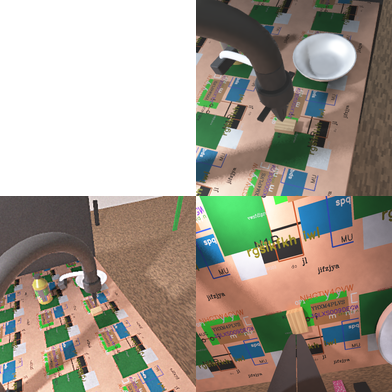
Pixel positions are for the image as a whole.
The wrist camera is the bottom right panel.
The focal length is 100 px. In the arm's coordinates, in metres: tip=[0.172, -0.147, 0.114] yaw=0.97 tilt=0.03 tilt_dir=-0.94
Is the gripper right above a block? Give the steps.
Block: pixel (297, 320)
Where the gripper would land: (296, 324)
Offset right in the image ≈ 0.002 m
Offset up in the image ≈ 0.008 m
Image right, in the arm's axes = (cos(yaw), sin(yaw)) = (cos(0.97), sin(0.97)) = (0.565, 0.825)
Image up, in the arm's axes = (-sin(yaw), cos(yaw)) = (-0.825, 0.565)
Move = offset right × image right + offset up × image up = 0.002 × (0.565, 0.825) + 0.008 × (-0.825, 0.565) = (-0.005, 0.006) m
Target = tip + move = (0.172, -0.147) + (-0.005, 0.006) = (0.167, -0.141) m
Length of the move = √((-0.005)² + 0.006²) = 0.008 m
Lined up (within 0.02 m)? 0.008 < 0.02, so yes
